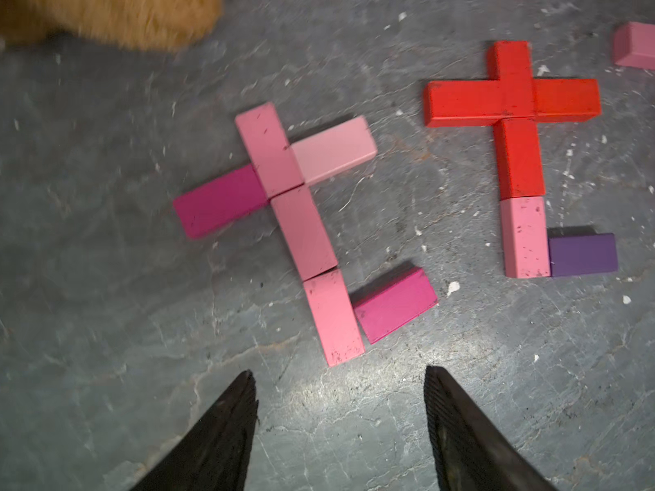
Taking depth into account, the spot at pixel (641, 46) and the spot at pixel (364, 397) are 37 cm apart.
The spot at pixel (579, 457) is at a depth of 22 cm.
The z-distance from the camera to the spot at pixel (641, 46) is 22 cm.
